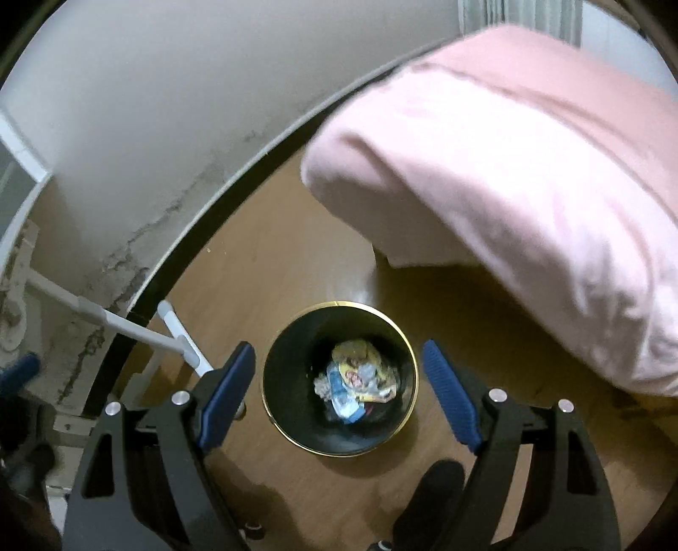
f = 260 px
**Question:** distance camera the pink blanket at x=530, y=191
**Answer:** 20.1 cm

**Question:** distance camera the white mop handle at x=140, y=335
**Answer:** 48.3 cm

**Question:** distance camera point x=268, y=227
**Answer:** 83.2 cm

